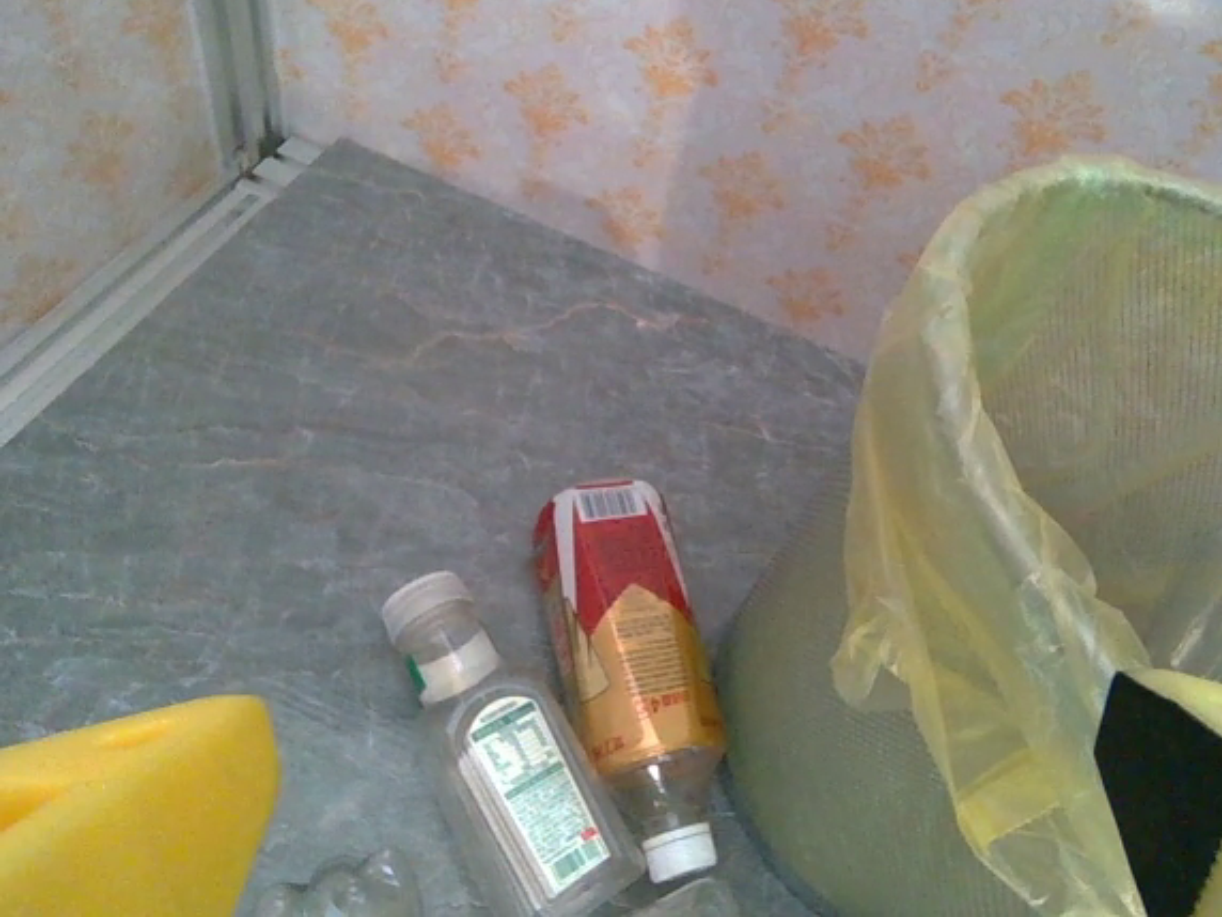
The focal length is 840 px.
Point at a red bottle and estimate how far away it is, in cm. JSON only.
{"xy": [631, 642], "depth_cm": 38.5}
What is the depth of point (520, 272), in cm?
59.1
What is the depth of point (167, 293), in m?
0.506
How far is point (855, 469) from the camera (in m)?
0.269
